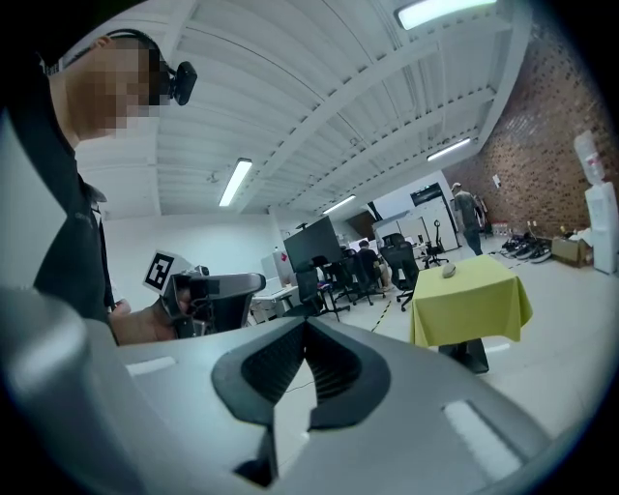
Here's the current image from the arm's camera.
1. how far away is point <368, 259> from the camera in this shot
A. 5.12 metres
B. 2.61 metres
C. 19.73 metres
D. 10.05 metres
B
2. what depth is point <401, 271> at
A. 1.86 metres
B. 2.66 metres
A
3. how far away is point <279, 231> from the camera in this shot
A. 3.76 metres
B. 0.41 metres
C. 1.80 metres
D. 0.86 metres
A
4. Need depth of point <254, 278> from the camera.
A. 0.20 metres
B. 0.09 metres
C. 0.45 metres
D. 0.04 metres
A
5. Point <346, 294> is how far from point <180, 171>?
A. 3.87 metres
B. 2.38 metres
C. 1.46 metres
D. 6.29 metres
A
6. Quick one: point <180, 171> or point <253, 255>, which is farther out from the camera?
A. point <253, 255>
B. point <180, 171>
A
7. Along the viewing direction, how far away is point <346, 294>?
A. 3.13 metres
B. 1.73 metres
A
